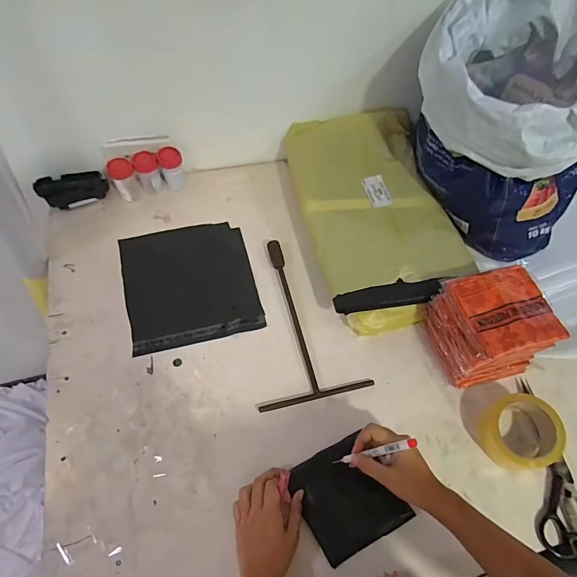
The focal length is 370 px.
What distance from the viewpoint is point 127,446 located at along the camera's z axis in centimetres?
51.0

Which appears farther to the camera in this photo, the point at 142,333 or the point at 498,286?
the point at 142,333

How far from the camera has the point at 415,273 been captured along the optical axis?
0.60 meters

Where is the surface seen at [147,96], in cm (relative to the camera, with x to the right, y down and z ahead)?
(-24.6, -32.8, 73.0)

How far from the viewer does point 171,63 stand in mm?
724

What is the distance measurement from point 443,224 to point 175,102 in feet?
1.76

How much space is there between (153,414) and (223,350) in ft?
0.46

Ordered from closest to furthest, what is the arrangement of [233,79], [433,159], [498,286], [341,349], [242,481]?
[242,481], [498,286], [341,349], [433,159], [233,79]

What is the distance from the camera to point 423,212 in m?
0.68

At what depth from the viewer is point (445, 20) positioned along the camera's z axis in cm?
61.7

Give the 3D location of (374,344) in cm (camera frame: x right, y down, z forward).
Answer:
(14.5, 9.9, 60.7)

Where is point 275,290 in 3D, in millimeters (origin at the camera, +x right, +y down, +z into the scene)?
(-21, 10, 664)

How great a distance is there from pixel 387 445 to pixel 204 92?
2.276 feet

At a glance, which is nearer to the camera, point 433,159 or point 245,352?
point 245,352

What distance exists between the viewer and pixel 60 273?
66.8 centimetres

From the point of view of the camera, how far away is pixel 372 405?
547 millimetres

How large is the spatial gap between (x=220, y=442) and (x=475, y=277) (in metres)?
0.45

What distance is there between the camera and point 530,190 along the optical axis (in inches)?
23.94

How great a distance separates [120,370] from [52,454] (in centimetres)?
14.0

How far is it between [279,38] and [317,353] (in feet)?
1.81

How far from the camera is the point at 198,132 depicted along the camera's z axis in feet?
2.59

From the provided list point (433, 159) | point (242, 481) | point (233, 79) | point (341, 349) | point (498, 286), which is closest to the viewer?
point (242, 481)

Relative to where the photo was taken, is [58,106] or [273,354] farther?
[58,106]
